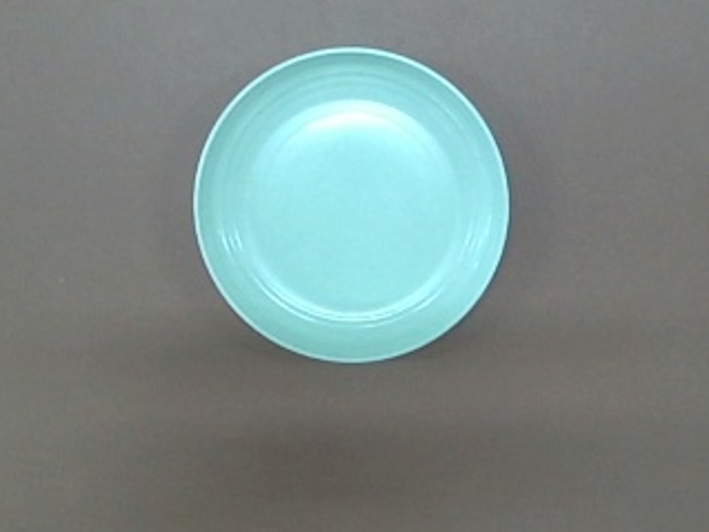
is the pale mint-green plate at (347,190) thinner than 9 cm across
No.

